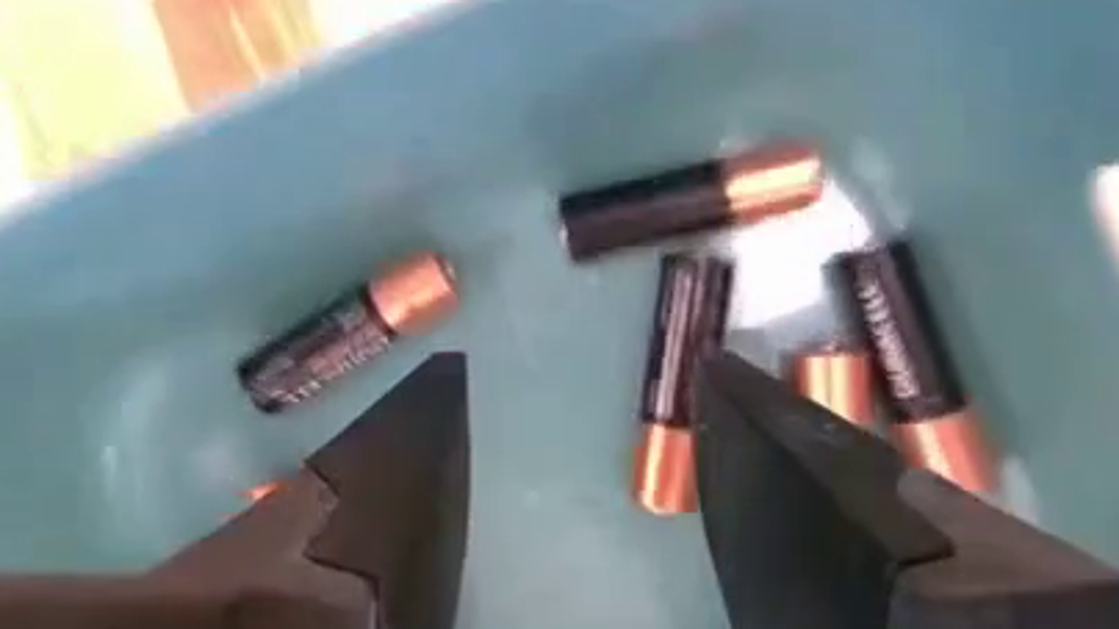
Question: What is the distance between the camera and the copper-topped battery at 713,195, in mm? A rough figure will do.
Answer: 166mm.

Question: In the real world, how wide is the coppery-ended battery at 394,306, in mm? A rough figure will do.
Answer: 14mm.

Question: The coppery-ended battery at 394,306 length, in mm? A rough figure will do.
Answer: 47mm.

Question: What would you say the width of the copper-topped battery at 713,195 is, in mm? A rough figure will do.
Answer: 12mm.

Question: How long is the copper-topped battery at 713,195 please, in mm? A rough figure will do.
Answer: 48mm.

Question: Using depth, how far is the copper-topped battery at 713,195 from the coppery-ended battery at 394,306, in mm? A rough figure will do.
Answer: 64mm.

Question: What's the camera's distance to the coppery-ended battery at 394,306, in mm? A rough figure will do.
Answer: 174mm.

